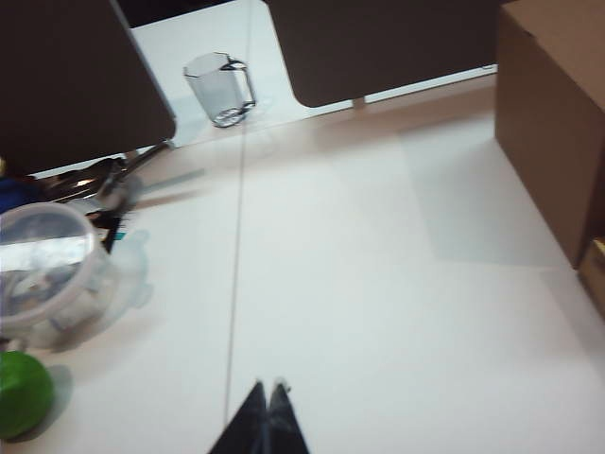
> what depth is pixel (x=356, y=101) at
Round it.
71 cm
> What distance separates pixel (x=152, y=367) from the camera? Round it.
46 cm
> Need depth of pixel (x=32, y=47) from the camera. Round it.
60 cm
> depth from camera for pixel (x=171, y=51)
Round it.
109 cm
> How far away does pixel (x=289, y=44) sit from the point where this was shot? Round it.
62 cm
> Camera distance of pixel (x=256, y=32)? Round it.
105 cm
